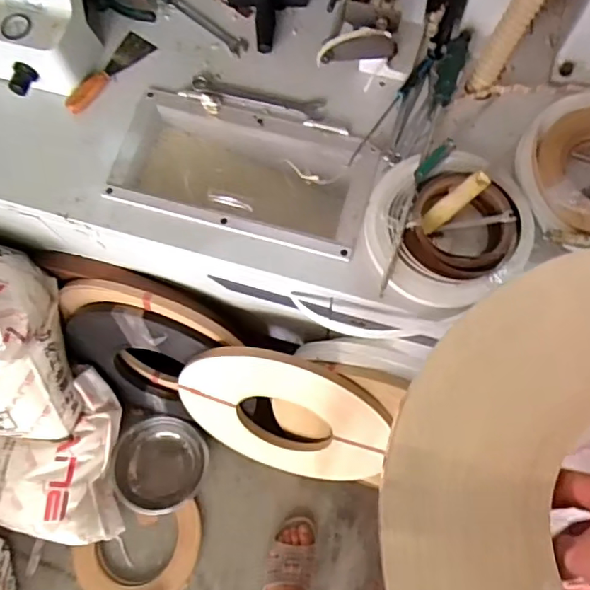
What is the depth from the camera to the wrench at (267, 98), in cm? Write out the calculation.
Opposite edges: (192, 85), (320, 109)
Actual size parallel to the image plane ~ 20.1 cm
Size in pixels = sqrt((320 - 192)**2 + (109 - 85)**2) = 130 px
Focal length ~ 560 px
Distance from the camera = focal length * actual size / size in pixels = 560 * 20.1 / 130 = 86.6 cm
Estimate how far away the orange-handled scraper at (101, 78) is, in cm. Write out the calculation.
Opposite edges: (65, 106), (144, 39)
Actual size parallel to the image plane ~ 16.3 cm
Size in pixels = sqrt((144 - 65)**2 + (106 - 39)**2) = 104 px
Distance from the camera = focal length * actual size / size in pixels = 560 * 16.3 / 104 = 87.8 cm
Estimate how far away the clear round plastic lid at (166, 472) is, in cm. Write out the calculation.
Opposite edges: (158, 415), (158, 516)
Actual size parallel to the image plane ~ 22.3 cm
Size in pixels = 516 - 415 = 101 px
Distance from the camera = focal length * actual size / size in pixels = 560 * 22.3 / 101 = 123.6 cm
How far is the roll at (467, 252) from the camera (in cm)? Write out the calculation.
Opposite edges: (363, 229), (535, 229)
Actual size parallel to the image plane ~ 23.5 cm
Size in pixels = 535 - 363 = 172 px
Distance from the camera = focal length * actual size / size in pixels = 560 * 23.5 / 172 = 76.5 cm
